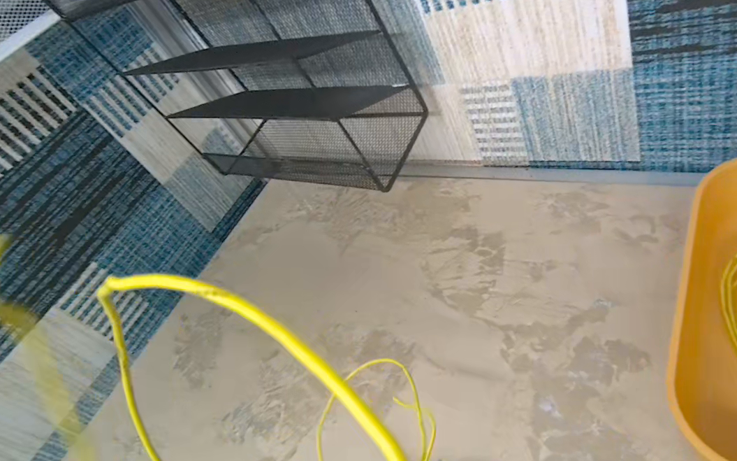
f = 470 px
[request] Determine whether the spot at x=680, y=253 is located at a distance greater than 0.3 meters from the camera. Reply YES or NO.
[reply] YES
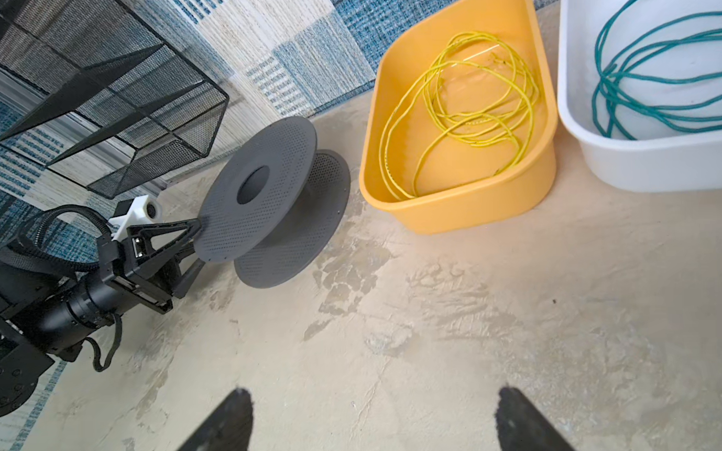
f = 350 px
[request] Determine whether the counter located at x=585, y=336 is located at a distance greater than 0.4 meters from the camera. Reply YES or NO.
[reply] NO
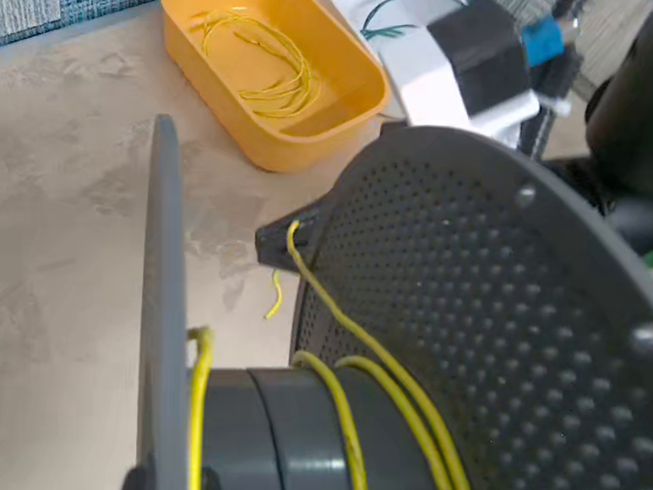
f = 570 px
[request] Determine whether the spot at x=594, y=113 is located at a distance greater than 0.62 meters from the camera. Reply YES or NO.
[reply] NO
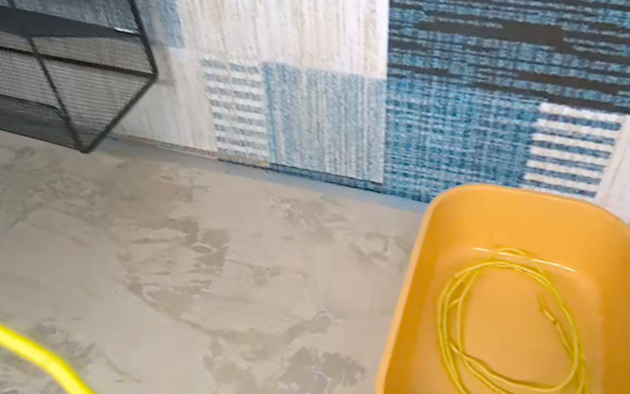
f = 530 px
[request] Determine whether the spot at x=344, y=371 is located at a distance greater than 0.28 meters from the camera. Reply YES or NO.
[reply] YES
